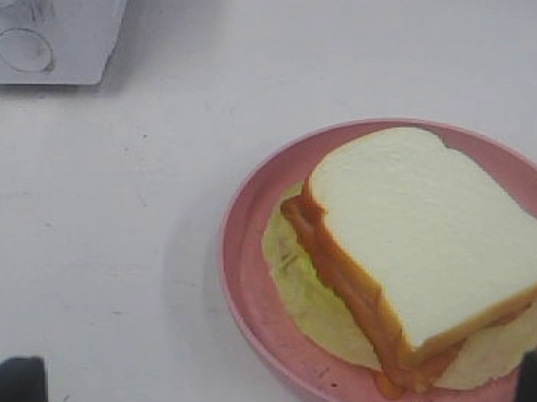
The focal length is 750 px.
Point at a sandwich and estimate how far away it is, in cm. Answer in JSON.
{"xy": [435, 261], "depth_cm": 37.5}
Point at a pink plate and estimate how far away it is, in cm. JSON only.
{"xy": [342, 386], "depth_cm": 38.2}
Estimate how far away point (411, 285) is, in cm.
36.6
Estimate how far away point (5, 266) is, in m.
0.442
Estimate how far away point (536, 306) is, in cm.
38.9
